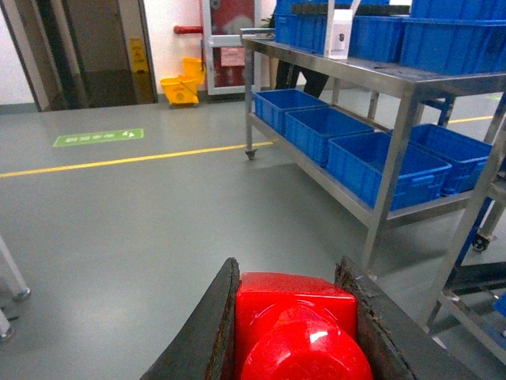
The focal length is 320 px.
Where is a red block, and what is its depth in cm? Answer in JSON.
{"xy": [296, 317], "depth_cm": 7.2}
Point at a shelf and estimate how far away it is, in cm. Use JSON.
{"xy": [395, 83], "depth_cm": 99.3}
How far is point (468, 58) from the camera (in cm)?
106.0
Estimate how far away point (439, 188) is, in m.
1.30
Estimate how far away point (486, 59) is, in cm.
106.0
